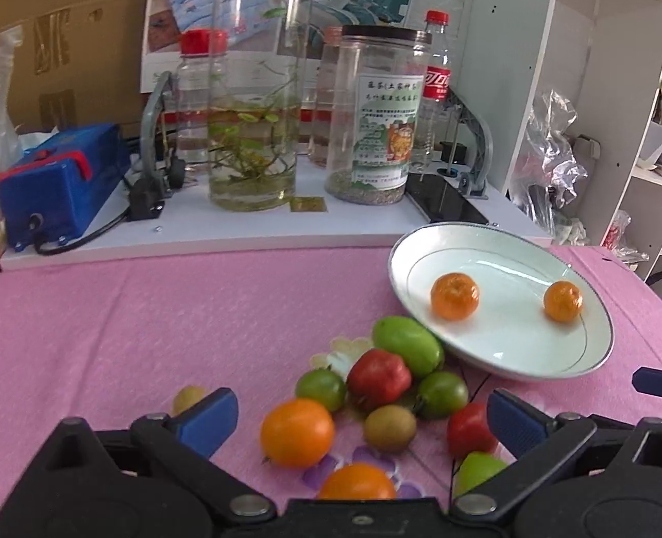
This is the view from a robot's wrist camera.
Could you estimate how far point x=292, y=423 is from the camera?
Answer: About 173 millimetres.
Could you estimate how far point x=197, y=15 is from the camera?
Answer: About 439 millimetres.
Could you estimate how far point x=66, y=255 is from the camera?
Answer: About 306 millimetres.
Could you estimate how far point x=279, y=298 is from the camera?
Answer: About 298 millimetres.
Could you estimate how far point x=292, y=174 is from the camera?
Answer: About 401 millimetres.
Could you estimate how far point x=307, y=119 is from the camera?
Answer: About 550 millimetres.
